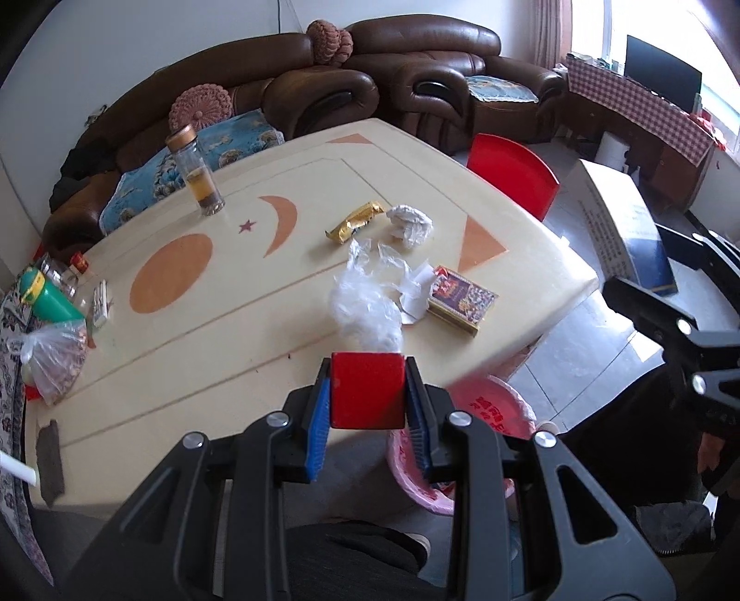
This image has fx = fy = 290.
### How long would a straight line from the cream table at column 185, row 370 to the small red box at column 368, row 391 be, in inches?
12.9 in

### Which has the larger depth value, the spot at pixel column 549, row 220 or the cream table at column 185, row 370?
the spot at pixel column 549, row 220

### Tell me the depth offset from the spot at pixel column 209, row 462 to the spot at pixel column 363, row 518. Report lengths in inches.
18.9 in

### Depth reading at the small red box at column 368, row 391, in inches?
4.0 in

### Does the spot at pixel column 392, row 454 or the spot at pixel column 389, row 121 sit farther from the camera?
the spot at pixel column 389, row 121

### How far are the spot at pixel column 549, row 220 and the spot at pixel column 363, row 518 from each other, in inches?
54.1 in

### For the spot at pixel column 372, row 369 and the spot at pixel column 271, row 143, whose distance to the camera is larger?
the spot at pixel column 271, row 143

